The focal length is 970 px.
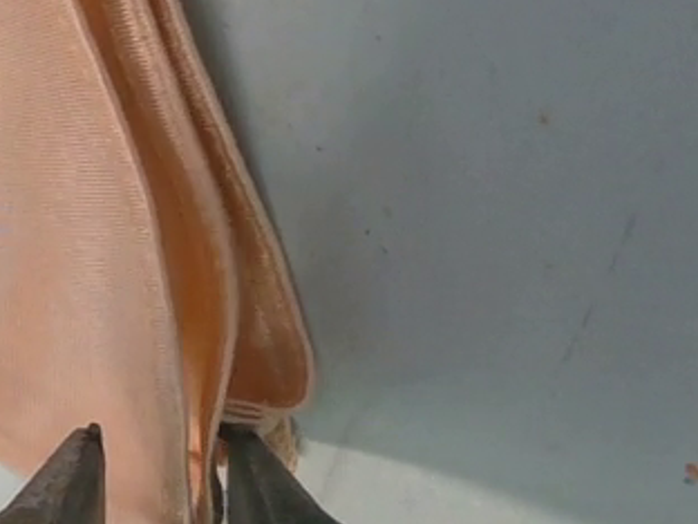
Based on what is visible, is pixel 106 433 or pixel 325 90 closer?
pixel 325 90

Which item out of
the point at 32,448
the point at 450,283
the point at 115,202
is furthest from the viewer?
the point at 32,448

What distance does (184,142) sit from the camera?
123 millimetres

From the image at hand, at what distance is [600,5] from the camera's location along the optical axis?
9.0 centimetres

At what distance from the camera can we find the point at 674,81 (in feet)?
0.294

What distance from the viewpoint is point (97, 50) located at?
12.5cm

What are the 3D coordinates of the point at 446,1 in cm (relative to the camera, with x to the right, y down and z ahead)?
(0.9, -2.5, 9.7)

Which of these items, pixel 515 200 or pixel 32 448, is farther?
pixel 32 448

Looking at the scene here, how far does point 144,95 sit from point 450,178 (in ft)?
0.139

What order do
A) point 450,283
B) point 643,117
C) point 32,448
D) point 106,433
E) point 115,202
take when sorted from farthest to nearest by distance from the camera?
point 32,448
point 106,433
point 115,202
point 450,283
point 643,117

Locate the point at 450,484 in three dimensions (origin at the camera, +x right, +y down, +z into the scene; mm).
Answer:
(13, 30, 134)

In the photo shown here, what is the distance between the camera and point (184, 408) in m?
0.149

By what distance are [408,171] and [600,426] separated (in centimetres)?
3.6

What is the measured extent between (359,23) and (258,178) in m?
0.028

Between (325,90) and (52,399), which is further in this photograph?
(52,399)

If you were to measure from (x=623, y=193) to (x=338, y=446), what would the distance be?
2.49 inches

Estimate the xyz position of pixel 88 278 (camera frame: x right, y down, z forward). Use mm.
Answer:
(-42, 3, 153)

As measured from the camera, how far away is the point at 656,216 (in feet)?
0.319

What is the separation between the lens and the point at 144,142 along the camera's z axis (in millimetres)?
128

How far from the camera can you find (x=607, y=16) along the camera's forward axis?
90 millimetres

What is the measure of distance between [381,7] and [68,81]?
2.04 inches

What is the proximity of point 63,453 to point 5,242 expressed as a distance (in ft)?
0.178

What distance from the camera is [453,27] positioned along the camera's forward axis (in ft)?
0.323
